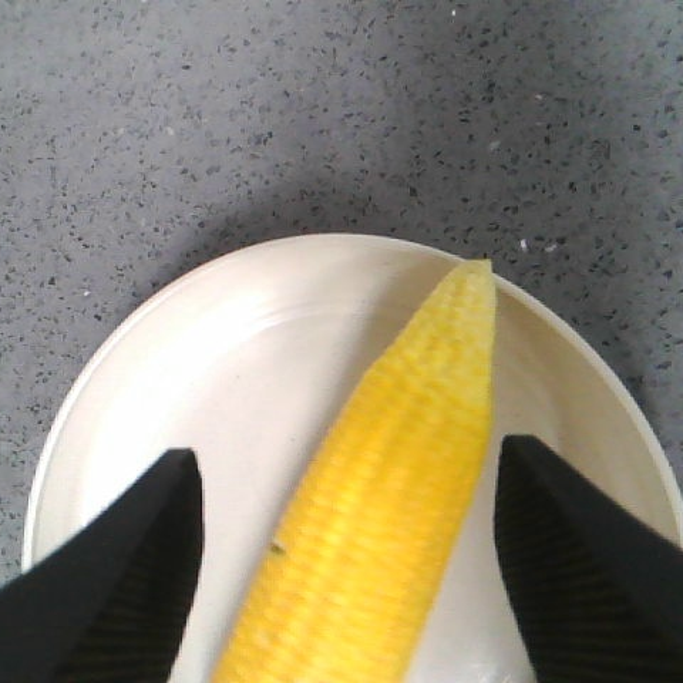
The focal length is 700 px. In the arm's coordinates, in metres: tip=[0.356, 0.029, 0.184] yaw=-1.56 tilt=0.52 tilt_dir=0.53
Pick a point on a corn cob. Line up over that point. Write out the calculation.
Corn cob: at (343, 589)
Going straight down, the gripper lands at: (395, 451)
Gap right in the picture ≈ -0.009 m
Gap up in the picture ≈ -0.028 m
Picture right, in the arm's axes = (cos(yaw), sin(yaw)) = (cos(-1.56), sin(-1.56)) = (0.011, -1.000)
Picture up, in the arm's axes = (-sin(yaw), cos(yaw)) = (1.000, 0.011)
Move = gap right × picture right + gap up × picture up = -0.009 × (0.011, -1.000) + (-0.028) × (1.000, 0.011) = (-0.028, 0.009) m
New position = tip + move = (0.356, 0.029) + (-0.028, 0.009) = (0.328, 0.038) m
Distance to move = √((-0.028)² + 0.009²) = 0.029 m
Already lined up (within 0.02 m)? 0.029 ≥ 0.02, so no
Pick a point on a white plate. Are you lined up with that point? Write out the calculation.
White plate: at (239, 362)
Going straight down, the gripper lands at: (395, 451)
Gap right in the picture ≈ -0.062 m
Gap up in the picture ≈ 0.019 m
Picture right, in the arm's axes = (cos(yaw), sin(yaw)) = (cos(-1.56), sin(-1.56)) = (0.011, -1.000)
Picture up, in the arm's axes = (-sin(yaw), cos(yaw)) = (1.000, 0.011)
Move = gap right × picture right + gap up × picture up = -0.062 × (0.011, -1.000) + 0.019 × (1.000, 0.011) = (0.018, 0.062) m
New position = tip + move = (0.356, 0.029) + (0.018, 0.062) = (0.374, 0.091) m
Distance to move = √(0.018² + 0.062²) = 0.065 m
Lined up (within 0.02 m)? 0.065 ≥ 0.02, so no
